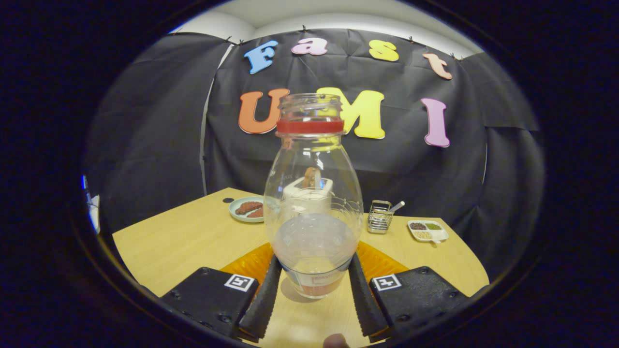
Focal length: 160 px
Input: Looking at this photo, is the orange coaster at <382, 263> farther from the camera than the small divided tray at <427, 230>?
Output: Nope
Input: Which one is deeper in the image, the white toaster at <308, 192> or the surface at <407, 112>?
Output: The surface at <407, 112>
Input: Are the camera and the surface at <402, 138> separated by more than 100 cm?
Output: Nope
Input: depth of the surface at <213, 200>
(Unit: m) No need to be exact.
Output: 0.63 m
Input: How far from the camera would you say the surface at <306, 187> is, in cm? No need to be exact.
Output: 8 cm
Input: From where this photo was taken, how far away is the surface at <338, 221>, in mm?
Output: 88 mm
